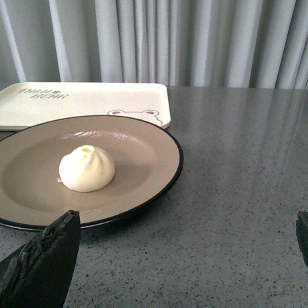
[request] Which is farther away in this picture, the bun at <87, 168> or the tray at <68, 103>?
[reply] That would be the tray.
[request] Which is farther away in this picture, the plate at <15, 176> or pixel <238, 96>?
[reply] That would be pixel <238, 96>.
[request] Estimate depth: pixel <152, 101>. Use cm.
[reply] Approximately 59.9 cm.
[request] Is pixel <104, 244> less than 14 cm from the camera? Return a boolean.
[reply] false
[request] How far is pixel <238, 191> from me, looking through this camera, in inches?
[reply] About 12.4 in.
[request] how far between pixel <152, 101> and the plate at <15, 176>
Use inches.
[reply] Around 14.5 in, point to point.
